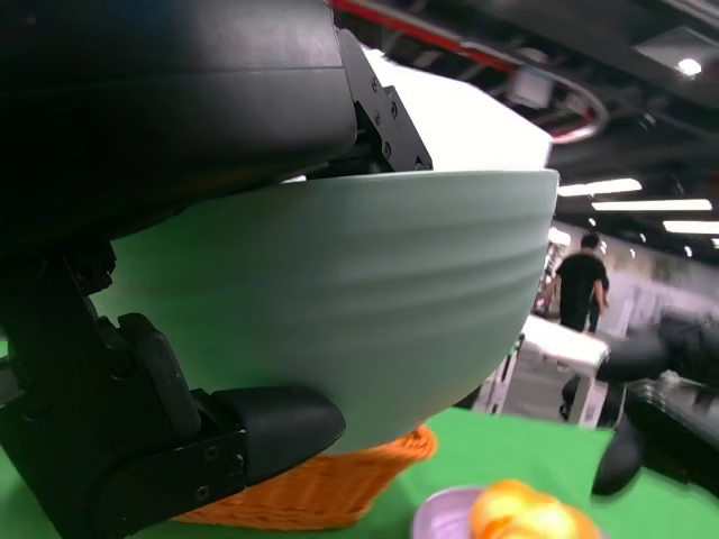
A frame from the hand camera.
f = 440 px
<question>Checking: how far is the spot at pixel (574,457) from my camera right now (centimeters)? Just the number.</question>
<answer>60.2</answer>
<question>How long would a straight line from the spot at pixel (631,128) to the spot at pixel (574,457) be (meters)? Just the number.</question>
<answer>5.354</answer>
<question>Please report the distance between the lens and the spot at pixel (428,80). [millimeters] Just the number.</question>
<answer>2162</answer>
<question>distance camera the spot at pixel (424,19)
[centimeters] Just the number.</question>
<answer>398.6</answer>
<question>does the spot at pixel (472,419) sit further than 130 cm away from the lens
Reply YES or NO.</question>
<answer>NO</answer>
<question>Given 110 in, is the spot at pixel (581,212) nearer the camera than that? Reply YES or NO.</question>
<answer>NO</answer>
